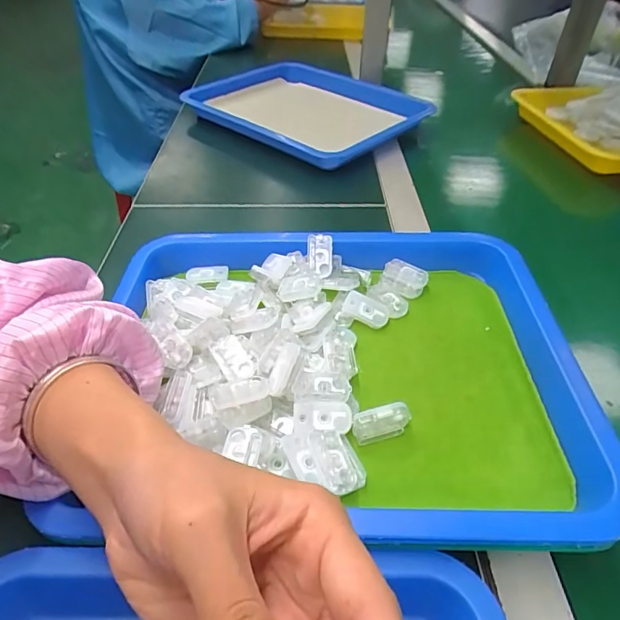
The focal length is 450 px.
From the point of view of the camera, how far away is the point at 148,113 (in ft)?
3.676

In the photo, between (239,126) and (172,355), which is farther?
(239,126)

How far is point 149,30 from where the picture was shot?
3.299 feet

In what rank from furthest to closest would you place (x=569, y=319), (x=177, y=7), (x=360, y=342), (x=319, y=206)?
(x=177, y=7), (x=569, y=319), (x=319, y=206), (x=360, y=342)

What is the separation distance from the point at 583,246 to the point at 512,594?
2.103ft

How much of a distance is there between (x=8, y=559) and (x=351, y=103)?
0.768 metres

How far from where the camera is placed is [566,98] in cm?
76.8

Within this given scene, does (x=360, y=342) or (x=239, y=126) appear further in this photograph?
(x=239, y=126)

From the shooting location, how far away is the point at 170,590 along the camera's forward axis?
156 mm

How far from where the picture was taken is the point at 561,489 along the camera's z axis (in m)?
0.263

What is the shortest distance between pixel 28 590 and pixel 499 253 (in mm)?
392

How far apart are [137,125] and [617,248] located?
3.560 ft

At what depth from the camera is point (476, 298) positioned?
1.258ft

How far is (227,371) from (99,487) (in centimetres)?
13.3

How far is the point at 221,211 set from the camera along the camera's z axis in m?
0.555

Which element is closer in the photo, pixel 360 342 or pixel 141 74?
pixel 360 342

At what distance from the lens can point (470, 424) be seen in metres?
0.303

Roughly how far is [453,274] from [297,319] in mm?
163

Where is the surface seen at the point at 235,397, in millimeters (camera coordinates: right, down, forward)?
(-47, 55, 287)

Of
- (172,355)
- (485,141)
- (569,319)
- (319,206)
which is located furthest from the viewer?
(485,141)

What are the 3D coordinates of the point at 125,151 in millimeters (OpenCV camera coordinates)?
(-506, -434, 1241)

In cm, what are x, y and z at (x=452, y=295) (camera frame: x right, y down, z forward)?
(12.4, -1.2, 39.4)

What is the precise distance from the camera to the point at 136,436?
0.180 meters
